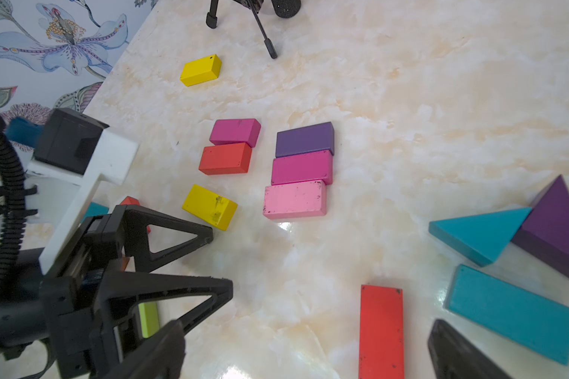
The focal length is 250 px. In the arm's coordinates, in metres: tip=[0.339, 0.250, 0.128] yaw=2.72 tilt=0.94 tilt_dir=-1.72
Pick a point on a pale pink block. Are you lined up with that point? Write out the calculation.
Pale pink block: pixel (297, 199)
Spot straight below the gripper: (360, 328)
Gap right in the image ≈ -0.046 m
Gap up in the image ≈ 0.101 m
Image right, in the arm's axes = (cos(yaw), sin(yaw)) = (cos(2.72), sin(2.72)) = (-0.912, 0.409)
Image up, in the arm's axes = (-sin(yaw), cos(yaw)) = (-0.409, -0.912)
Move = gap right · image right + gap up · image up = -0.046 · (-0.912, 0.409) + 0.101 · (-0.409, -0.912) = (0.001, -0.111) m
Target = tip + move = (0.339, 0.250) + (0.001, -0.111) = (0.340, 0.139) m
Distance to move = √(0.001² + (-0.111)²) = 0.111 m
Lined up (within 0.02 m)? 0.111 ≥ 0.02, so no
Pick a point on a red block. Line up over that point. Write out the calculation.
Red block: pixel (382, 301)
Spot straight below the gripper: (360, 328)
Gap right in the image ≈ 0.021 m
Gap up in the image ≈ 0.017 m
Image right, in the arm's axes = (cos(yaw), sin(yaw)) = (cos(2.72), sin(2.72)) = (-0.912, 0.409)
Image up, in the arm's axes = (-sin(yaw), cos(yaw)) = (-0.409, -0.912)
Move = gap right · image right + gap up · image up = 0.021 · (-0.912, 0.409) + 0.017 · (-0.409, -0.912) = (-0.026, -0.007) m
Target = tip + move = (0.339, 0.250) + (-0.026, -0.007) = (0.313, 0.243) m
Distance to move = √((-0.026)² + (-0.007)²) = 0.027 m
Lined up already (within 0.02 m)? 0.027 ≥ 0.02, so no
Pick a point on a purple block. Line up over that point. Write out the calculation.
Purple block: pixel (552, 235)
Spot straight below the gripper: (360, 328)
Gap right in the image ≈ 0.123 m
Gap up in the image ≈ 0.049 m
Image right, in the arm's axes = (cos(yaw), sin(yaw)) = (cos(2.72), sin(2.72)) = (-0.912, 0.409)
Image up, in the arm's axes = (-sin(yaw), cos(yaw)) = (-0.409, -0.912)
Move = gap right · image right + gap up · image up = 0.123 · (-0.912, 0.409) + 0.049 · (-0.409, -0.912) = (-0.132, 0.006) m
Target = tip + move = (0.339, 0.250) + (-0.132, 0.006) = (0.207, 0.256) m
Distance to move = √((-0.132)² + 0.006²) = 0.132 m
Lined up already (within 0.02 m)? 0.132 ≥ 0.02, so no
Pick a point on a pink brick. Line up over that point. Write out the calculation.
Pink brick: pixel (233, 131)
Spot straight below the gripper: (360, 328)
Gap right in the image ≈ -0.131 m
Gap up in the image ≈ 0.196 m
Image right, in the arm's axes = (cos(yaw), sin(yaw)) = (cos(2.72), sin(2.72)) = (-0.912, 0.409)
Image up, in the arm's axes = (-sin(yaw), cos(yaw)) = (-0.409, -0.912)
Move = gap right · image right + gap up · image up = -0.131 · (-0.912, 0.409) + 0.196 · (-0.409, -0.912) = (0.039, -0.232) m
Target = tip + move = (0.339, 0.250) + (0.039, -0.232) = (0.378, 0.018) m
Distance to move = √(0.039² + (-0.232)²) = 0.235 m
Lined up already (within 0.02 m)? 0.235 ≥ 0.02, so no
